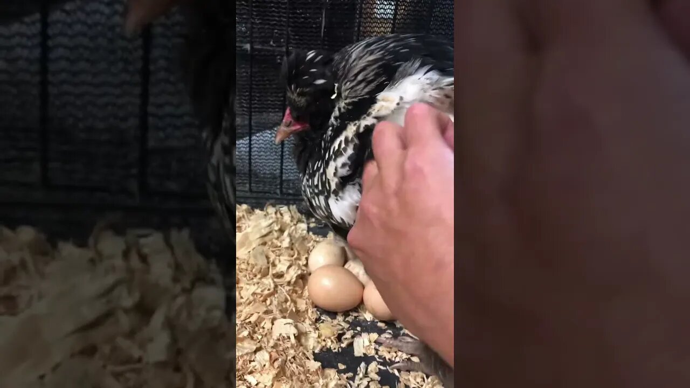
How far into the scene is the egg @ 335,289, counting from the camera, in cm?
52.3 centimeters or so.

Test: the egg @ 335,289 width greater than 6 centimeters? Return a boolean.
false

